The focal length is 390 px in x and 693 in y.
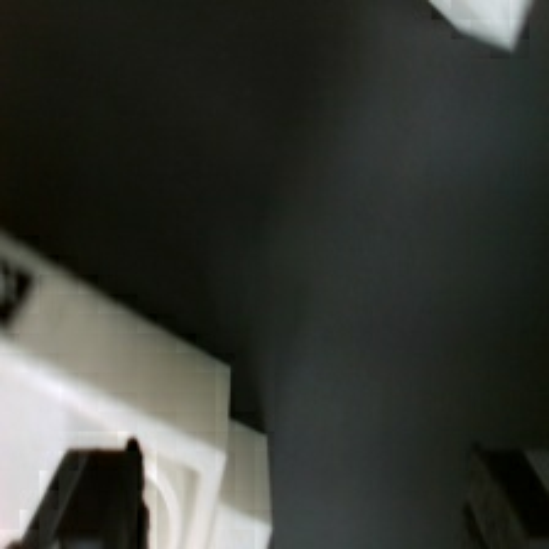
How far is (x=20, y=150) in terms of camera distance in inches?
5.31

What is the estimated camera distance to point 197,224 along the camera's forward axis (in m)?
0.15

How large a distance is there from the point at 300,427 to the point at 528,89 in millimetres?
117

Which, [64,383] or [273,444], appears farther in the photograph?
[273,444]

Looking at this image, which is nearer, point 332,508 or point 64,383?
point 64,383

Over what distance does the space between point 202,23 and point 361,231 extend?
0.240 feet

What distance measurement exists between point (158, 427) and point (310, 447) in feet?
0.23

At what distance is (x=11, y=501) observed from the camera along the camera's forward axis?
159 millimetres

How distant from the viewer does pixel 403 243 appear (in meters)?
0.15

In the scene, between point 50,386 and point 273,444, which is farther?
point 273,444

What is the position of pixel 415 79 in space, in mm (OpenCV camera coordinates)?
(49, -39, 140)

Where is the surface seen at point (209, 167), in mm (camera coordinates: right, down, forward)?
(-25, -21, 141)

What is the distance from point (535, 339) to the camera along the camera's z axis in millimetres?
170

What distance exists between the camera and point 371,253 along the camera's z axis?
0.15m

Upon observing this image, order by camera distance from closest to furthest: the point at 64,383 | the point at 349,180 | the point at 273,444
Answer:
1. the point at 64,383
2. the point at 349,180
3. the point at 273,444

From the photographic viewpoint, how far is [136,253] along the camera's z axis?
0.480 feet

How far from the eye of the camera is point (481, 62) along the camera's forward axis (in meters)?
0.14

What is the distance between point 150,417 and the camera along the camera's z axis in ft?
0.43

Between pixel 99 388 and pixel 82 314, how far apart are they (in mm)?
21

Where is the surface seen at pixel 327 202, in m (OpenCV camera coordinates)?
(0.019, -0.015, 0.148)

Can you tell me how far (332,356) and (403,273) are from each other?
35mm

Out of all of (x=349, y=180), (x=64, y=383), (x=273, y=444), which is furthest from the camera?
(x=273, y=444)

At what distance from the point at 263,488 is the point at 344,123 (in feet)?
0.28
